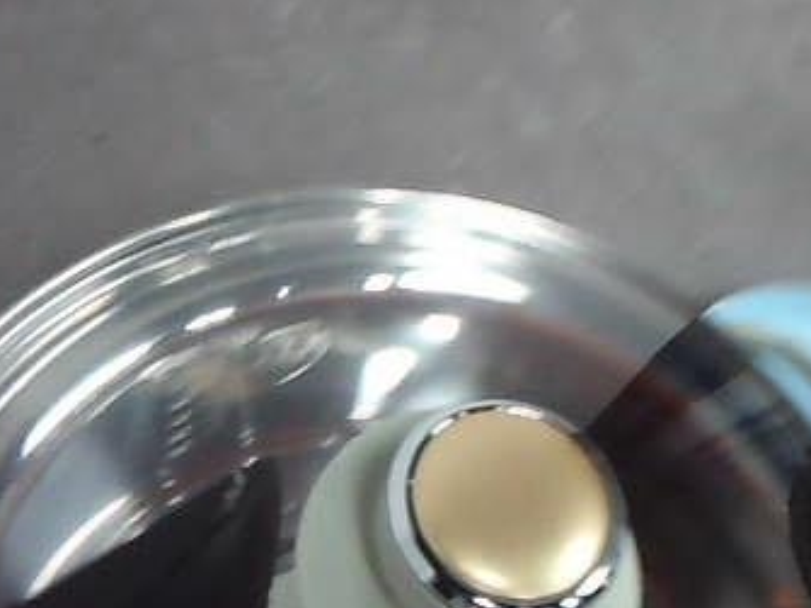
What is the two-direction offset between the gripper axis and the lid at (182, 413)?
Left by 96 mm; down by 70 mm

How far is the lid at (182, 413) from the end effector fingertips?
Around 192 mm

